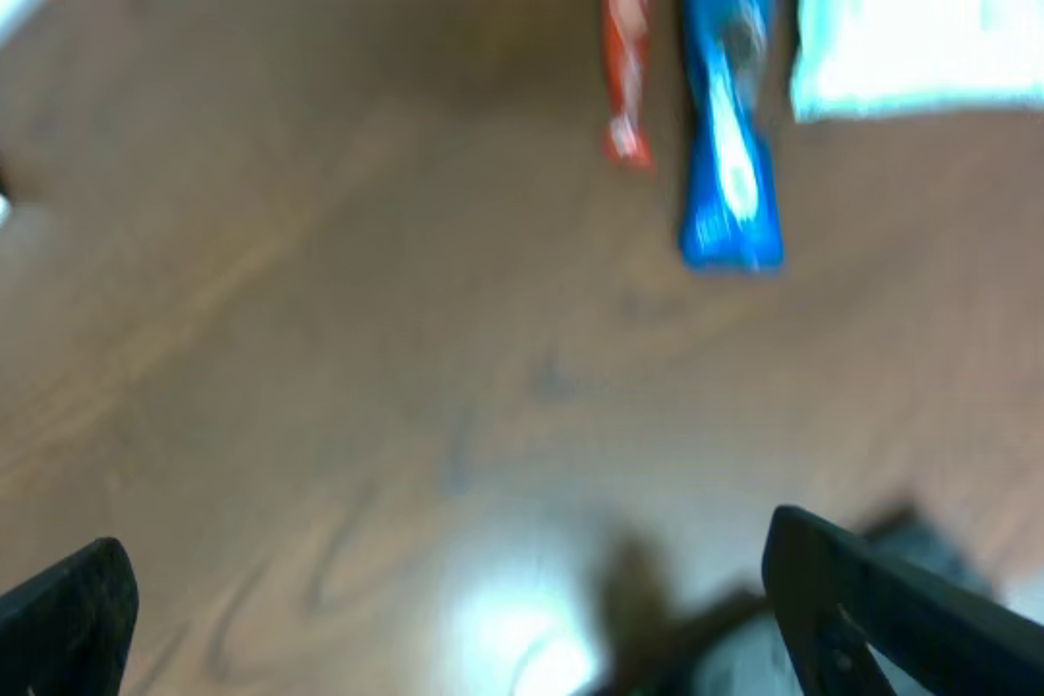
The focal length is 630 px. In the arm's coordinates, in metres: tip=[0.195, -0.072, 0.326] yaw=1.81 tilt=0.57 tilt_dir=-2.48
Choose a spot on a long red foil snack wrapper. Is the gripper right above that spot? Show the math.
Long red foil snack wrapper: pixel (625, 66)
Where the gripper would land: (559, 442)
Gap right in the picture: about 0.047 m
Gap up in the picture: about 0.249 m
Picture right, in the arm's axes = (cos(yaw), sin(yaw)) = (cos(1.81), sin(1.81)) = (-0.237, 0.972)
Picture up, in the arm's axes = (-sin(yaw), cos(yaw)) = (-0.972, -0.237)
Move = gap right * picture right + gap up * picture up = 0.047 * (-0.237, 0.972) + 0.249 * (-0.972, -0.237) = (-0.253, -0.013) m
Goal = tip + move = (0.195, -0.072) + (-0.253, -0.013) = (-0.058, -0.085) m
Distance to move = sqrt((-0.253)^2 + (-0.013)^2) = 0.253 m
Lined up (within 0.02 m)? 0.253 >= 0.02, so no
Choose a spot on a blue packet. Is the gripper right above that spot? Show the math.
Blue packet: pixel (729, 234)
Where the gripper would land: (559, 442)
Gap right in the picture: about 0.105 m
Gap up in the picture: about 0.128 m
Picture right, in the arm's axes = (cos(yaw), sin(yaw)) = (cos(1.81), sin(1.81)) = (-0.237, 0.972)
Picture up, in the arm's axes = (-sin(yaw), cos(yaw)) = (-0.972, -0.237)
Move = gap right * picture right + gap up * picture up = 0.105 * (-0.237, 0.972) + 0.128 * (-0.972, -0.237) = (-0.149, 0.072) m
Goal = tip + move = (0.195, -0.072) + (-0.149, 0.072) = (0.046, 0.000) m
Distance to move = sqrt((-0.149)^2 + 0.072^2) = 0.165 m
Lined up (within 0.02 m)? 0.165 >= 0.02, so no
